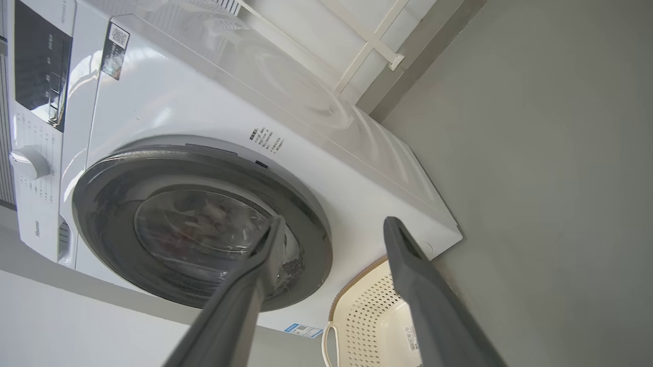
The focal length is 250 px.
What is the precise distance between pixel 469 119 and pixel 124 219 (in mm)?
831

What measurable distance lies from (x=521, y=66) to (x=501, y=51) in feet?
0.40

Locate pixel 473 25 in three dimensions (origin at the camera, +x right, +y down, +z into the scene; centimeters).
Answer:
(54.7, -56.8, 87.0)

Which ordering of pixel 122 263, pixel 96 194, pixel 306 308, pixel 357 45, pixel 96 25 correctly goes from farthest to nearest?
1. pixel 357 45
2. pixel 306 308
3. pixel 122 263
4. pixel 96 194
5. pixel 96 25

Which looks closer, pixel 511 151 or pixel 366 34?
pixel 511 151

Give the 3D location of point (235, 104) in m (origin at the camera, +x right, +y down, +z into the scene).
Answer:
(-0.119, -0.107, 0.342)

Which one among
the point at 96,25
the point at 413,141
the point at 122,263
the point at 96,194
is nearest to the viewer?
the point at 96,25

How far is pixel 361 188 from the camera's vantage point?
429 mm

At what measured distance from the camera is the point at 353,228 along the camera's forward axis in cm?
48.8

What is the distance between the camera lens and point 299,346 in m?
0.90

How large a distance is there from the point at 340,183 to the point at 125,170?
0.32 meters

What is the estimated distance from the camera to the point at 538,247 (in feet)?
1.32

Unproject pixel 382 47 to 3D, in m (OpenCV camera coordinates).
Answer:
(0.254, -0.572, 1.042)

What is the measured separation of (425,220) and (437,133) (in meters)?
0.40

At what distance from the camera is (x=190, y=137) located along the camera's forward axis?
36.2 centimetres

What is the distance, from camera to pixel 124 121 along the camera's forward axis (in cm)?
34.8

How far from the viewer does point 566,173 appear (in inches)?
16.29

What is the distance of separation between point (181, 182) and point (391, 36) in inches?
44.83

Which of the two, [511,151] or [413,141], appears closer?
[511,151]

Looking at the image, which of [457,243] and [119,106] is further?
[457,243]

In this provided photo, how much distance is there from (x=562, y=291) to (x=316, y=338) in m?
0.70

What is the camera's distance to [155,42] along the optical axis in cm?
30.6

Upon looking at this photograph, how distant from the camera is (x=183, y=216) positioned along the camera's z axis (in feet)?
1.65
